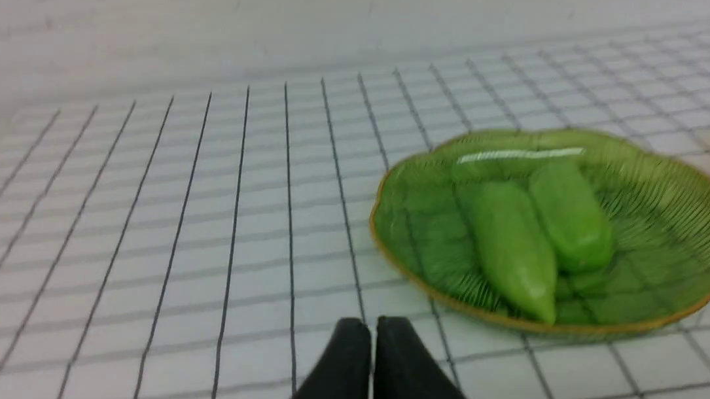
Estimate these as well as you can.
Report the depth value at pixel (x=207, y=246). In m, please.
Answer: 0.478
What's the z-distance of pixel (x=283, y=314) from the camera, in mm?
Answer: 404
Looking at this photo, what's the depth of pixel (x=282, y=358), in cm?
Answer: 36.9
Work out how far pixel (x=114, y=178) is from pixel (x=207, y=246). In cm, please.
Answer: 17.1
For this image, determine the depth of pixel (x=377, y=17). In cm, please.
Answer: 75.9
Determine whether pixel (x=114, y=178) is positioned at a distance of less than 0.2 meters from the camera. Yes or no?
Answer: No.
